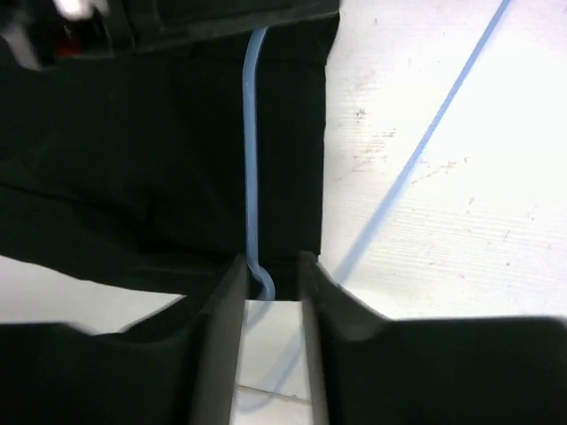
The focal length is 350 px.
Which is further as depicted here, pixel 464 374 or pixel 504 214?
pixel 504 214

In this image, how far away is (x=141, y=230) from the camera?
309 mm

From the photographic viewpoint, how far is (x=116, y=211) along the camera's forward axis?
31.1cm

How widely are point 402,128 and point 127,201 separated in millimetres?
247

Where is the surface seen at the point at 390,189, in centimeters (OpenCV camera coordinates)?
(9.1, -2.3, 30.3)

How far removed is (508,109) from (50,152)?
0.402 m

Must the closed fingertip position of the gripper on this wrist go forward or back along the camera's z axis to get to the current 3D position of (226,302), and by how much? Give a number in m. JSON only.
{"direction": "back", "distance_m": 0.051}

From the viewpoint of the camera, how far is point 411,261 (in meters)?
0.303

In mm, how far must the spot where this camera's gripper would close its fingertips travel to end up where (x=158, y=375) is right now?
99

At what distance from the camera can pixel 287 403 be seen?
0.336 m

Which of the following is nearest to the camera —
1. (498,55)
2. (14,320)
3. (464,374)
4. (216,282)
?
(464,374)

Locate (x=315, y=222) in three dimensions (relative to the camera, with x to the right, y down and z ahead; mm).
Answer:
(27, 7, 305)

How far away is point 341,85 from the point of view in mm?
307

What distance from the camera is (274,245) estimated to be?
11.95 inches

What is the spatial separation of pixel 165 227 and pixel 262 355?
0.154 metres

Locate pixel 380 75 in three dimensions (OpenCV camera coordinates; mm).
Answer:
(82, -120, 299)

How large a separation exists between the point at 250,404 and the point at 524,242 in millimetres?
290

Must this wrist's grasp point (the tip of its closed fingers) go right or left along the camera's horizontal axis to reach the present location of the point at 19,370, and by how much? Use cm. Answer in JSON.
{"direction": "left", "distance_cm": 1.9}

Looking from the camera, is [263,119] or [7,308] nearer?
[263,119]

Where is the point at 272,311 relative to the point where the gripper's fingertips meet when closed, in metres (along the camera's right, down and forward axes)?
(-0.007, 0.072, 0.185)

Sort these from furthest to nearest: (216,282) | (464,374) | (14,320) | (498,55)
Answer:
(14,320)
(498,55)
(216,282)
(464,374)

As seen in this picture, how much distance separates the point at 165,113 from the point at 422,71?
0.219 meters

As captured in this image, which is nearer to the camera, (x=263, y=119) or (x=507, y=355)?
(x=507, y=355)

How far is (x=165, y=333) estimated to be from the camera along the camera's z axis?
0.069 meters

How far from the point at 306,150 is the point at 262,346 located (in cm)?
19.1

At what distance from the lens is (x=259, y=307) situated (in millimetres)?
337

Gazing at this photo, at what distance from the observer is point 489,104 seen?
0.282 m
